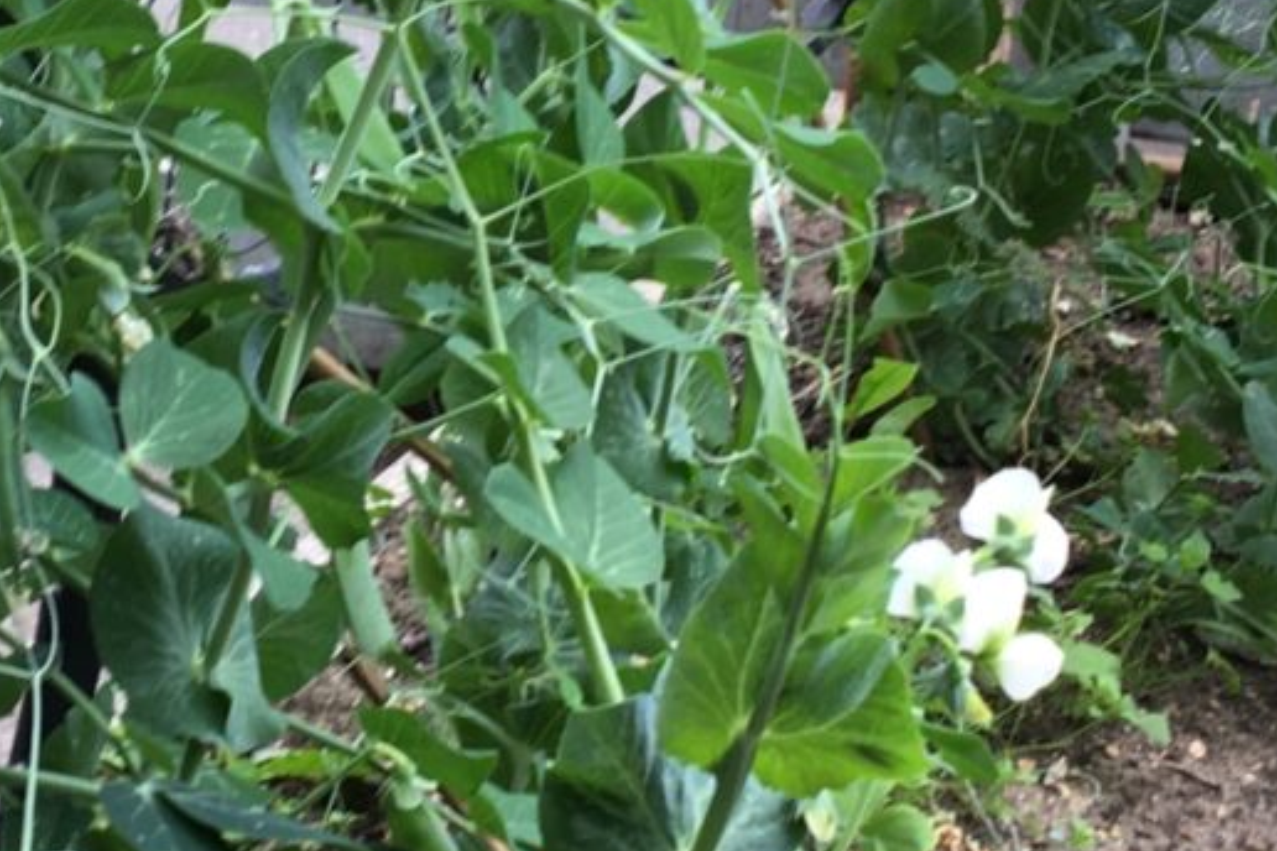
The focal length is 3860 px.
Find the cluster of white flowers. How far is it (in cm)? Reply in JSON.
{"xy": [988, 582], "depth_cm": 98.8}
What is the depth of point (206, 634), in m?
1.034
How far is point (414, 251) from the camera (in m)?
1.118
